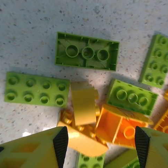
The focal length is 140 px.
- Do we move right or left to line up with the legos at pixel column 87, row 52? Reply in plain English.
- Horizontally, the legos at pixel column 87, row 52 is offset from the gripper to the left.
- Is the legos at pixel column 87, row 52 beyond where the jaws end up after a 100 mm advance along their pointing direction?
- no
